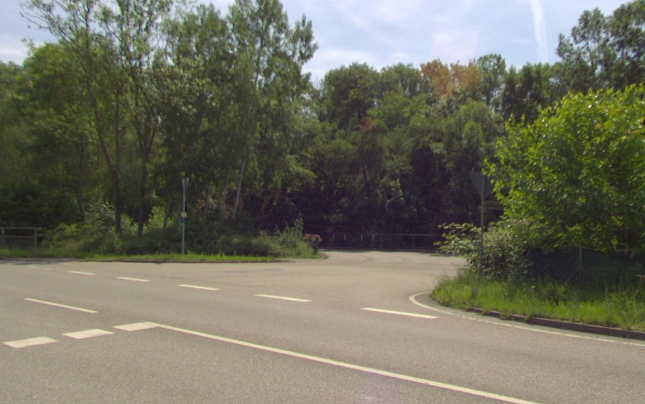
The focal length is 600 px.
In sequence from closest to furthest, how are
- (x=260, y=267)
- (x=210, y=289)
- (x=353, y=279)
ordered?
(x=210, y=289) → (x=353, y=279) → (x=260, y=267)

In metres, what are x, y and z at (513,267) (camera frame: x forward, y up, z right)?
(14.25, -1.52, 4.59)

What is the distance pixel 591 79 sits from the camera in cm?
4951

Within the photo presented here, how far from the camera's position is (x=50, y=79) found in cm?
3819

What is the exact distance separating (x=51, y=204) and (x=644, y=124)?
3462 centimetres

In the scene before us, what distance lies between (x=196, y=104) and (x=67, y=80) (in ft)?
36.5

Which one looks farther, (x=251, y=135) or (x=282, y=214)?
(x=282, y=214)

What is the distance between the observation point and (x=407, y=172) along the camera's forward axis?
4341 cm

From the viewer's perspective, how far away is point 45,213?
3567cm

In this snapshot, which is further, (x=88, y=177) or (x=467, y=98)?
(x=467, y=98)

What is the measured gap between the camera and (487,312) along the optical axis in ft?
33.6

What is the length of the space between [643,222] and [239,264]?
17153mm

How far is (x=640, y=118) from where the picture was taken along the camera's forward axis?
12.0 m

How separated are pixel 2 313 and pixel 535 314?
8638mm

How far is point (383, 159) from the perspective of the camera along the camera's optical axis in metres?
45.5

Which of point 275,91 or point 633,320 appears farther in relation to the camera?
point 275,91

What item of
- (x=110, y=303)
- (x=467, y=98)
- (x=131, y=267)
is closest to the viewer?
(x=110, y=303)

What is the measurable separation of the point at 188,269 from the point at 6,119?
31.9 meters

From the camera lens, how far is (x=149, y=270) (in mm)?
21093

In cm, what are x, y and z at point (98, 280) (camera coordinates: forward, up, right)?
(1675, -209, -616)

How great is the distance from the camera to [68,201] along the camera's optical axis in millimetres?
39124

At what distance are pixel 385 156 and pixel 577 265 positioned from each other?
107 feet

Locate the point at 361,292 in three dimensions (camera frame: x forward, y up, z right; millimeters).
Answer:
(14886, -2179, 983)
